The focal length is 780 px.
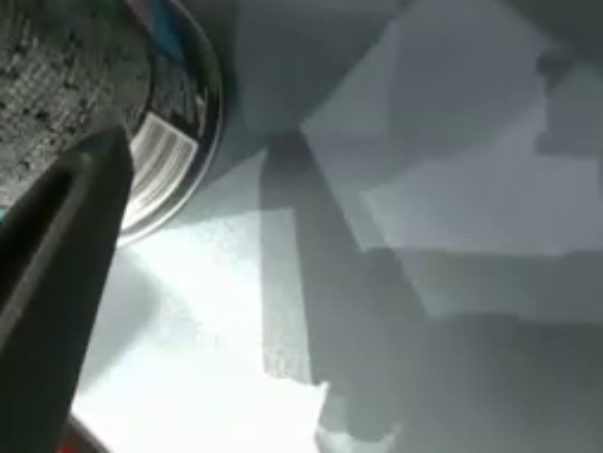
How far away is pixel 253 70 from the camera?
8.02 inches

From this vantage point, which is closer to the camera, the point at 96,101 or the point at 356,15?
the point at 96,101

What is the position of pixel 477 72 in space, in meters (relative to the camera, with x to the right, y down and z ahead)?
(0.045, -0.039, 0.194)

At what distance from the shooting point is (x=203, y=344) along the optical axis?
194 millimetres

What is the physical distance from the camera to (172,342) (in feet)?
0.64

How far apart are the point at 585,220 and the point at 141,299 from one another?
0.11 m

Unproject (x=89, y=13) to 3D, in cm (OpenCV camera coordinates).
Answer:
(-3.6, -3.7, 13.7)

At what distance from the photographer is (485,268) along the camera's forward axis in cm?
18.6

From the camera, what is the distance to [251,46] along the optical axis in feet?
0.67

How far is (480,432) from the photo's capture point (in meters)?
0.18

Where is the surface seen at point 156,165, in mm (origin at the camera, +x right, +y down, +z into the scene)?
(-31, -13, 173)

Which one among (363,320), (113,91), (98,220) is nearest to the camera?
(98,220)

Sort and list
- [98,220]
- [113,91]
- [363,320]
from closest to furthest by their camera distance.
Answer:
[98,220] < [113,91] < [363,320]

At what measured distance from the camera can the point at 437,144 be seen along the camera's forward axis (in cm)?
19.3

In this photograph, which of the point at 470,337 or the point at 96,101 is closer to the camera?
the point at 96,101

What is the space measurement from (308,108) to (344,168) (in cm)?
1.8

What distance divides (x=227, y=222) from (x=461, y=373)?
6.8cm

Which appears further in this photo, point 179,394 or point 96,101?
point 179,394

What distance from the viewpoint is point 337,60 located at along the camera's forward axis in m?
0.20

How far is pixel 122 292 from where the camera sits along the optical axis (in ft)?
0.65

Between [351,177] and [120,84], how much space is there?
0.07 meters

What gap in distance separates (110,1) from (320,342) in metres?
0.09

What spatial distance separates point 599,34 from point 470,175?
5.0cm
